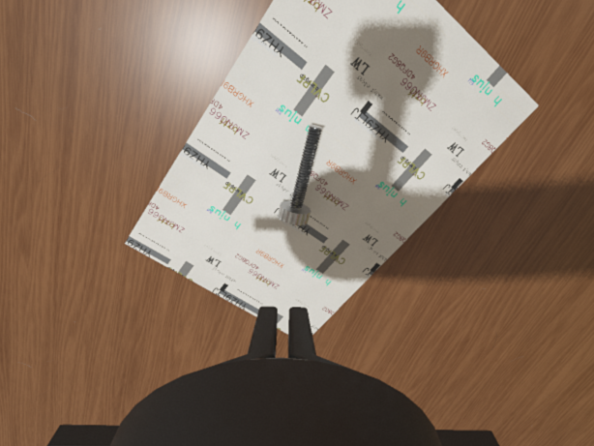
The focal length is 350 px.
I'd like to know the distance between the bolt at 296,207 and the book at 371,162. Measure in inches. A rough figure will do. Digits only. 2
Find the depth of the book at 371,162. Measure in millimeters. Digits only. 211
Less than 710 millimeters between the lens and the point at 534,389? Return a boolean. True
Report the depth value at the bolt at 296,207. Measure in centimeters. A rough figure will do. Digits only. 21
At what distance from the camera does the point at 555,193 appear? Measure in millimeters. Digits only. 233
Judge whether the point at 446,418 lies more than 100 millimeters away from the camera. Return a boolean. True
